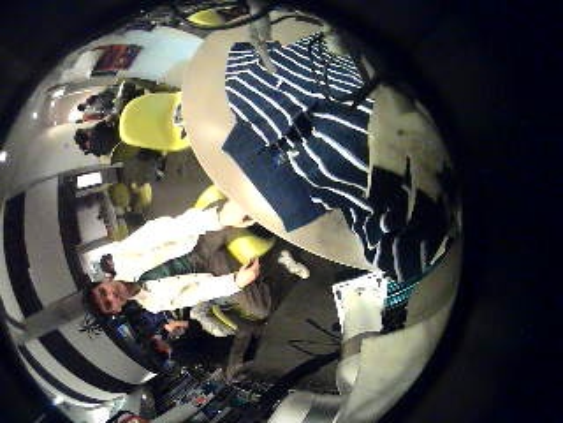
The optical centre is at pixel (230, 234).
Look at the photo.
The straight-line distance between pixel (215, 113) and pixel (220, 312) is 54.3 inches.
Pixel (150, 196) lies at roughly 90.8 inches from the camera.
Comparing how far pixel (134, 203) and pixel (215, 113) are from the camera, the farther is pixel (134, 203).
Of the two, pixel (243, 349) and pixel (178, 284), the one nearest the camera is pixel (178, 284).
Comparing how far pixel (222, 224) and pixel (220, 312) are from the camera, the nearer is pixel (222, 224).
